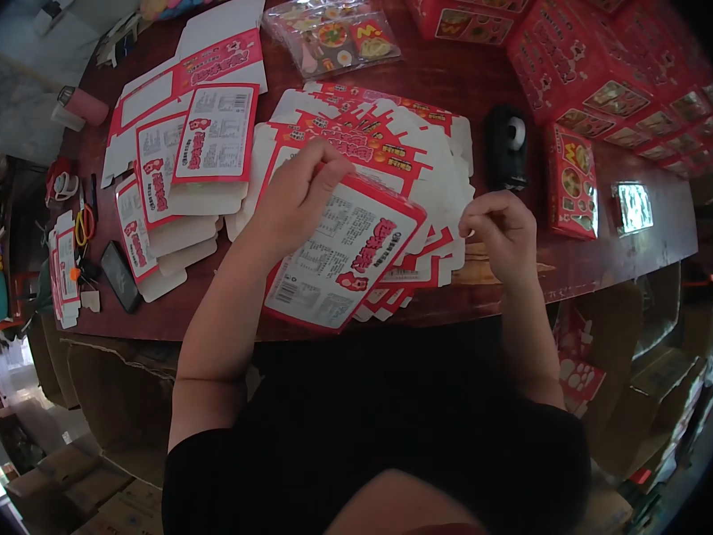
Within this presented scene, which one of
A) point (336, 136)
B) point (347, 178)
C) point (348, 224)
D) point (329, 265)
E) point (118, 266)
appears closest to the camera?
point (347, 178)

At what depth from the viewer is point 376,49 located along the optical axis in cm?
40.5

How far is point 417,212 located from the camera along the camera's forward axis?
0.27 metres

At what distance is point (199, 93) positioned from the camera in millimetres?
345

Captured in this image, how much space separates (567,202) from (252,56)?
669 mm

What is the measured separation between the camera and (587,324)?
78.4cm

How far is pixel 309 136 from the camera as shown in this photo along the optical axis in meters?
0.35

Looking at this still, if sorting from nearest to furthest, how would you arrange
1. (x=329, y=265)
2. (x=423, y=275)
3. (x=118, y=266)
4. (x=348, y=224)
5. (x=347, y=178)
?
(x=347, y=178), (x=348, y=224), (x=329, y=265), (x=423, y=275), (x=118, y=266)

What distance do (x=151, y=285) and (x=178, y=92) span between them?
1.385 feet

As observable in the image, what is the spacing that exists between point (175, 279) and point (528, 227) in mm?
539

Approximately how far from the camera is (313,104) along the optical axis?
41.8 centimetres

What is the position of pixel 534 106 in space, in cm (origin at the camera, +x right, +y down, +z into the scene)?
(36.7, -32.0, 39.5)

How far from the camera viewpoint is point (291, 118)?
36.1 cm

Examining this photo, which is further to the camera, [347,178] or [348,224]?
[348,224]

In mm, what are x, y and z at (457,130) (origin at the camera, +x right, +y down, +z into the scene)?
(179, -237, 413)

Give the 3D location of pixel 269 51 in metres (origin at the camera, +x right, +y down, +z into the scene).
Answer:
(-0.177, -0.455, 0.423)

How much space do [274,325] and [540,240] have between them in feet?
1.74

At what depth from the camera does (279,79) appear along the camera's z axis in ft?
1.40

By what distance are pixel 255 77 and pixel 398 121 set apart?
302 mm

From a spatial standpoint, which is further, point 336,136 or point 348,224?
point 336,136

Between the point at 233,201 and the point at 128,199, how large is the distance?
0.907 ft

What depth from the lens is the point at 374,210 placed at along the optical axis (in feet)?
0.85

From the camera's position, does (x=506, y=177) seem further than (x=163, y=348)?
No
